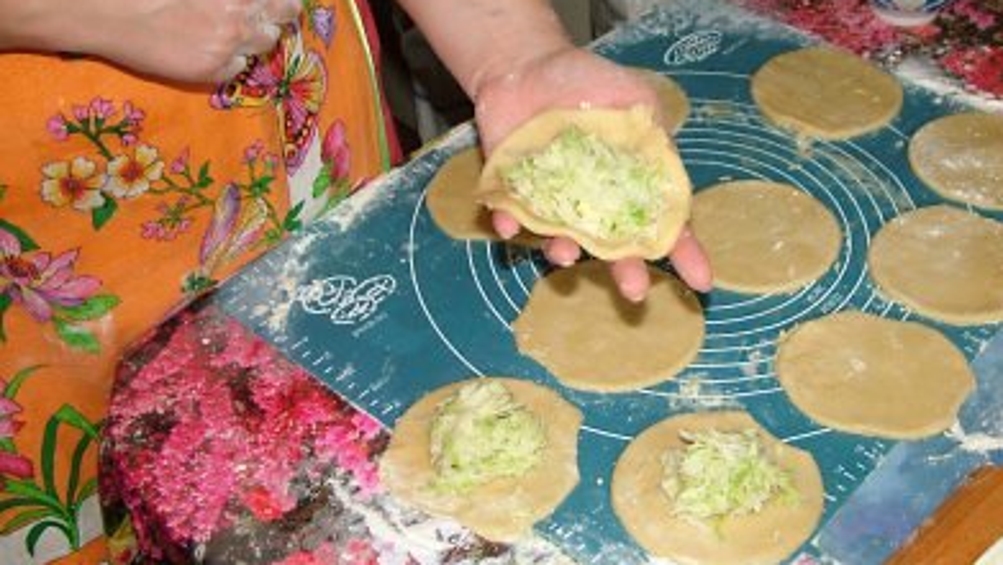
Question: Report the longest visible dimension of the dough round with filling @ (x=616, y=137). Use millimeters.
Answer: about 115 millimeters

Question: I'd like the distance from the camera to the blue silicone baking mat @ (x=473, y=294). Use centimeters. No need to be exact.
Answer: about 100 centimeters

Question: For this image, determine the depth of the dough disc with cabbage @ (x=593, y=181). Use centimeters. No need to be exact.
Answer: about 94 centimeters

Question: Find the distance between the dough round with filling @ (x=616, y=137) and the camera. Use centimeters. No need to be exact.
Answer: about 98 centimeters

